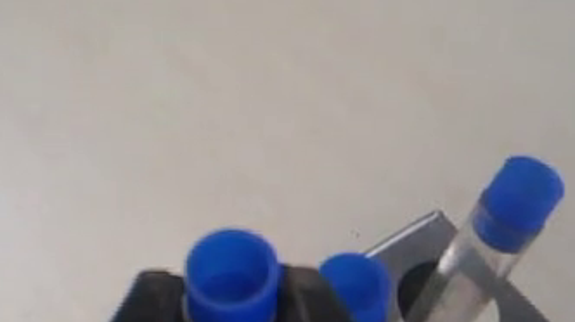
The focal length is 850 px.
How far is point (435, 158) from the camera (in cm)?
31.3
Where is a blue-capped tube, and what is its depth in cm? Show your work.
Position in the image: (510, 215)
Edge pixels: (458, 233), (510, 271)
Size in the image = sqrt((510 - 458)**2 + (271 - 233)**2) = 64 px
Physical size ~ 1.2 cm
Distance = focal length * physical size / size in the image = 850 * 1.2 / 64 = 15.9 cm
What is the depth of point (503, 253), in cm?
16.1
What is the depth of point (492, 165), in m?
0.31
